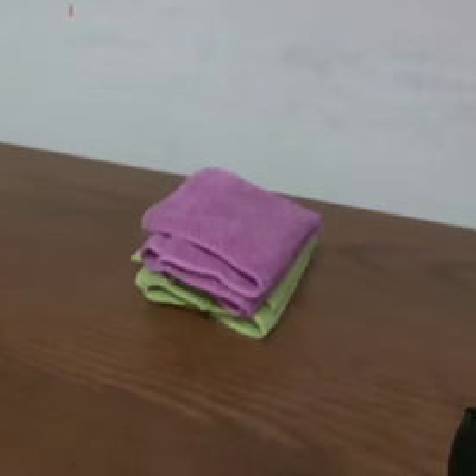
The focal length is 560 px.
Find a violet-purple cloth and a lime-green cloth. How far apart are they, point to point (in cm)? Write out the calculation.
Violet-purple cloth: at (230, 231), depth ≈ 43.1 cm
Lime-green cloth: at (164, 292), depth ≈ 45.8 cm
Offset in the image plane ≈ 7.1 cm
Depth offset = 45.8 − 43.1 = 2.7 cm
Straight-line distance = √(offset in the image plane² + depth offset²) = √(7.1² + 2.7²) = 7.6 cm
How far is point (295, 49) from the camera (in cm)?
61.6
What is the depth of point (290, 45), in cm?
61.6
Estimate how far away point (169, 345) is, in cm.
42.6
